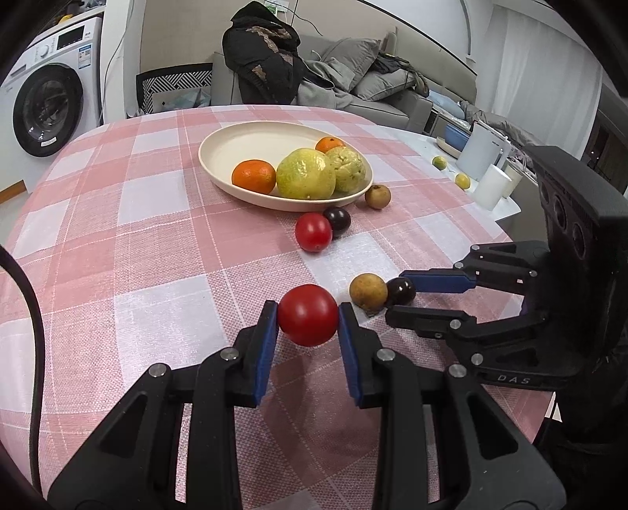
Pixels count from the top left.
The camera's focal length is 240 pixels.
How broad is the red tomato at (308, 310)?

Just about 3.1 centimeters.

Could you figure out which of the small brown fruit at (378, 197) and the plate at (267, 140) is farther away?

My answer is the plate.

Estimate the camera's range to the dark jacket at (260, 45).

70.6 centimeters.

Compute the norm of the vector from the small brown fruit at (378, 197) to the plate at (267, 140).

Somewhere around 17.4 centimeters.

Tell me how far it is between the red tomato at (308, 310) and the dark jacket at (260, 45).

Estimated: 104.5 centimeters.

